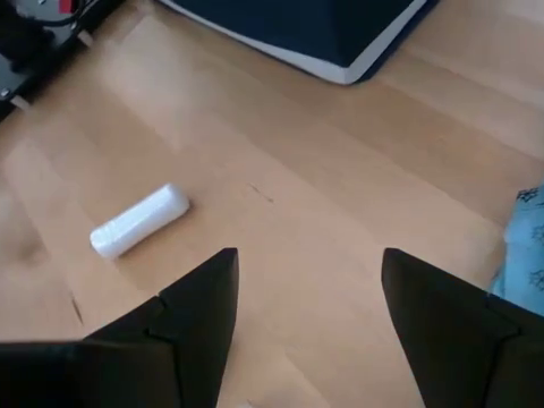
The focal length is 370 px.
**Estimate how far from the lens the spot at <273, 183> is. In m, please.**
~0.270 m

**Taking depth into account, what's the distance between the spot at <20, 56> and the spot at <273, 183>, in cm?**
~35.9 cm

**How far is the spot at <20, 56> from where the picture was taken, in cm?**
~42.1 cm

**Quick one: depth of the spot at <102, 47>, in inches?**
~16.7 in

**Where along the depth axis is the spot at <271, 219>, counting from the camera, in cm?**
~25.9 cm

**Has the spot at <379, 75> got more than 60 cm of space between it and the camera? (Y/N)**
N

